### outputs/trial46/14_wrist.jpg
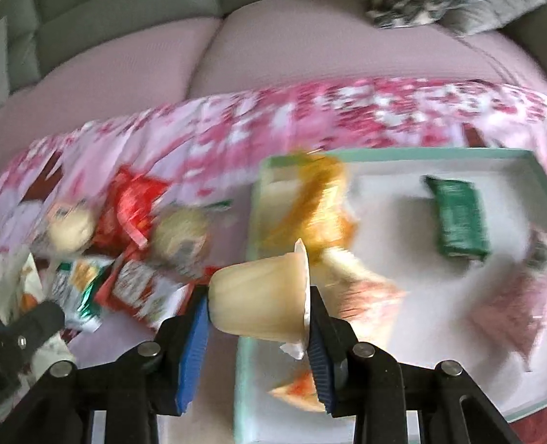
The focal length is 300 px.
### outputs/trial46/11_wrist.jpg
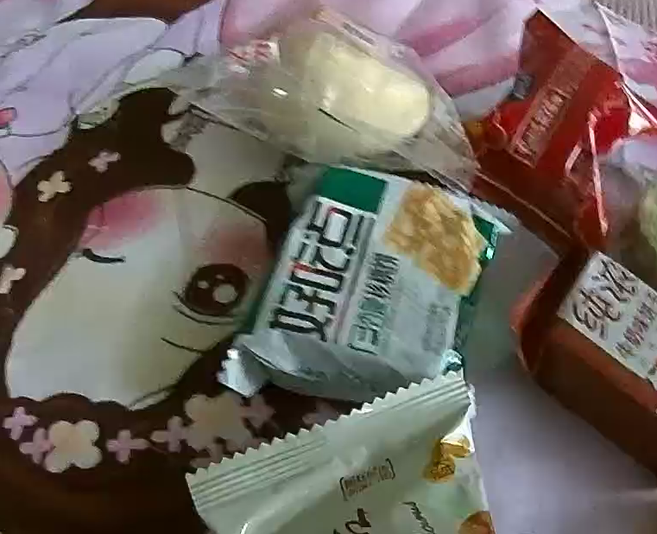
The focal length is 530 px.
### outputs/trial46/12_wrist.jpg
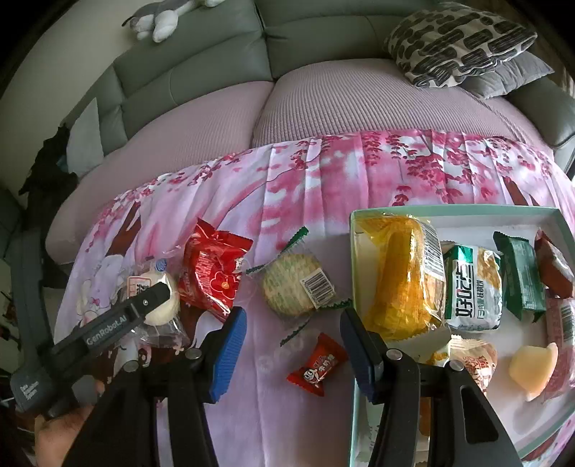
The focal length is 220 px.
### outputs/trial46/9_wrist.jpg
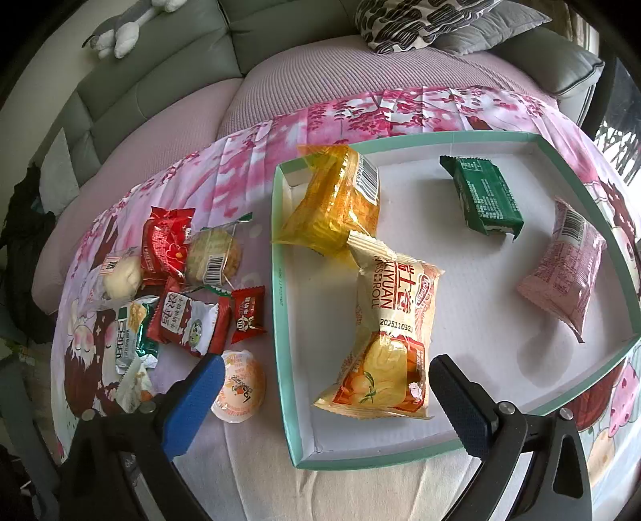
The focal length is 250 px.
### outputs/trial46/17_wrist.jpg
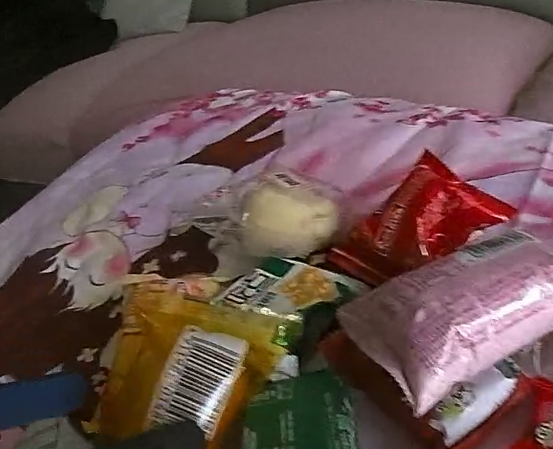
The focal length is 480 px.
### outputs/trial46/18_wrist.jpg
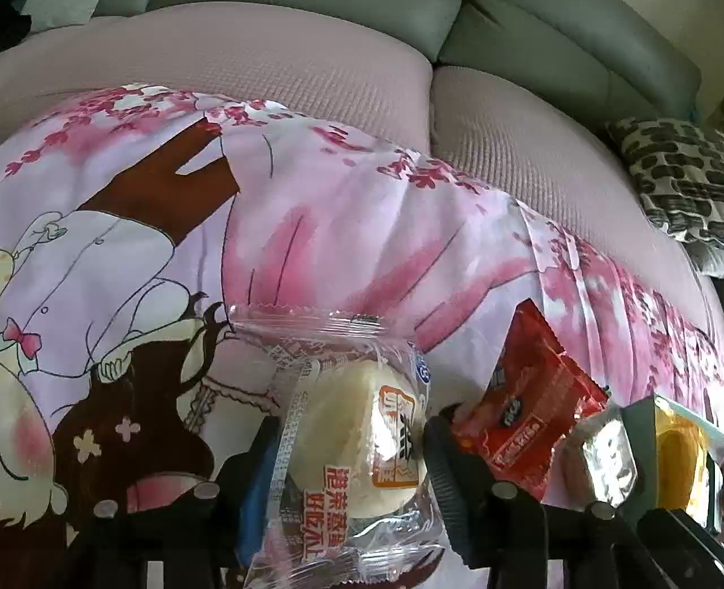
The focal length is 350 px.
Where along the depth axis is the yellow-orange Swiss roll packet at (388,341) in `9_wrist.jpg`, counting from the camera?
10.7 centimetres
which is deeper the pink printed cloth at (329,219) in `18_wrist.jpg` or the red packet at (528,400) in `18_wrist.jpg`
the pink printed cloth
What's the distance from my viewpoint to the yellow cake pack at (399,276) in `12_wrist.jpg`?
11.9 centimetres
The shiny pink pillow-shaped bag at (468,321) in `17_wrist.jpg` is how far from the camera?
15.1 centimetres
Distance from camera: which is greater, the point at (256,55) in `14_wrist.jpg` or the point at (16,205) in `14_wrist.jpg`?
the point at (256,55) in `14_wrist.jpg`
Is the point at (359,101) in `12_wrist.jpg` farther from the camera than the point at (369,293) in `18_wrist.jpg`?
yes
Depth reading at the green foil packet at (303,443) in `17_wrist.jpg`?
14.9 centimetres
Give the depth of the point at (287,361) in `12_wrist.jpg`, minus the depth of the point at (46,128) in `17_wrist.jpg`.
-81.8 centimetres
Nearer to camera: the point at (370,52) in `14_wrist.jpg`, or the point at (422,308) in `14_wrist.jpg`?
the point at (422,308) in `14_wrist.jpg`
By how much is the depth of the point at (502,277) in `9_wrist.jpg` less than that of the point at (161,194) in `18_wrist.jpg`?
2.2 centimetres
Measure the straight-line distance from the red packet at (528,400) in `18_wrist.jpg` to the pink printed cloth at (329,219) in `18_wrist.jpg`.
13.5 centimetres
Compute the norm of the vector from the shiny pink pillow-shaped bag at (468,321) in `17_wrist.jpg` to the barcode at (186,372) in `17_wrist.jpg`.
9.9 centimetres
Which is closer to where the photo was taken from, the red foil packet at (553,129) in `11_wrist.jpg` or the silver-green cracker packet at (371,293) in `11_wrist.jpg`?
the silver-green cracker packet
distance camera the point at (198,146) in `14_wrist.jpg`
32.5 centimetres
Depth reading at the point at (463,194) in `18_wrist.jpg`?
24.5 centimetres
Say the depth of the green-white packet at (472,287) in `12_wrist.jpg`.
11.6 centimetres
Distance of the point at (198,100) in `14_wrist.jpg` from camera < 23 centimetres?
no
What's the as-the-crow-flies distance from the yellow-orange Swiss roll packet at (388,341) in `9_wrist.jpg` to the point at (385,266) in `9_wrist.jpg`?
3.8 centimetres
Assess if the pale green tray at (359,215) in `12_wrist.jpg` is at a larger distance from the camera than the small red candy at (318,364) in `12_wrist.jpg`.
yes
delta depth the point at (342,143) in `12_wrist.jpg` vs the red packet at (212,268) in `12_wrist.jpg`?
9.0 centimetres
